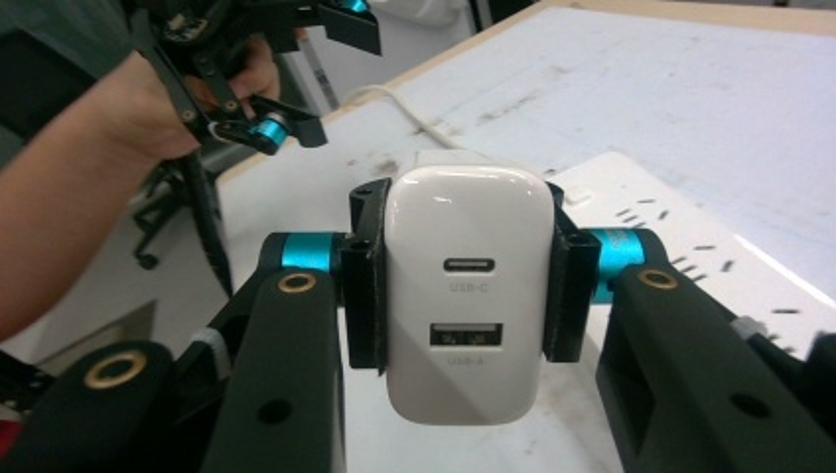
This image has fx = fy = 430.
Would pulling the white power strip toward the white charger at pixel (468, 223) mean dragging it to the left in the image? yes
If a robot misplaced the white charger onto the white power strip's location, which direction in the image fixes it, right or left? left
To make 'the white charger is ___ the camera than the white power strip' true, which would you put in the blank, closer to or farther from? closer to
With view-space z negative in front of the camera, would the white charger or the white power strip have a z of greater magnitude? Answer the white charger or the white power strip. the white power strip
